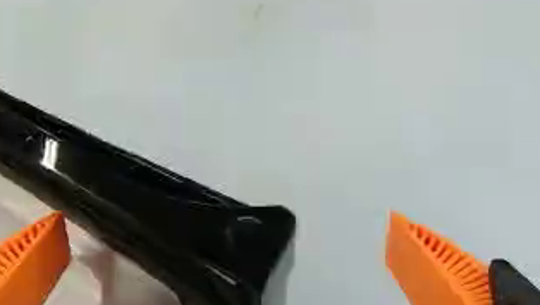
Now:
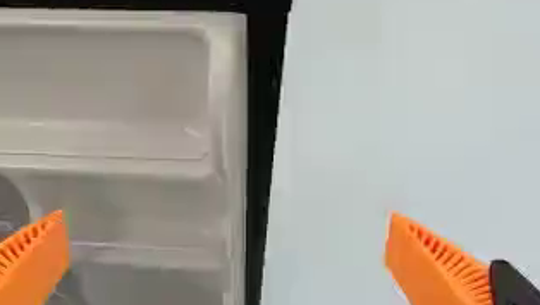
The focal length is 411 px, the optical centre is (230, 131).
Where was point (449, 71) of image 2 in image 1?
[445, 39]
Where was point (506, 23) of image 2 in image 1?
out of view
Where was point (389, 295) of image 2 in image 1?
hidden
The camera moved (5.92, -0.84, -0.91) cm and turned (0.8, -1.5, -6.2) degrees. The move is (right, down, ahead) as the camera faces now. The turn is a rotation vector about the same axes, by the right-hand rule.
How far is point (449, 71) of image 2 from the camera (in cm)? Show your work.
In image 1: (445, 39)
Lens distortion: small
Corrected for the turn = (445, 39) rotated by (-0.8, 1.5, 6.2) degrees = (467, 68)
Shift in x = 467 - 449 = 18 px
Pixels from centre = 467 - 230 = 237 px
Depth = (focal length * move right - pixels from centre * move ahead) / shift = (411 * 5.92 - 237 * (-0.91)) / 18 = (2433.12 - (-215.67)) / 18 = 2648.79 / 18 = 147.2 cm
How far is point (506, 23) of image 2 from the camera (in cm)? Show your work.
In image 1: out of view, so can't triangulate
Estimated depth ≈ 171.0 cm
